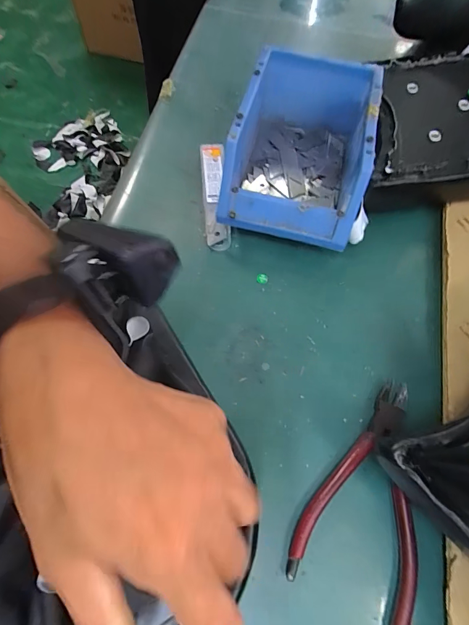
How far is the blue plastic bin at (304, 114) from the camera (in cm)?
32.6
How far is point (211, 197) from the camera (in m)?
0.34
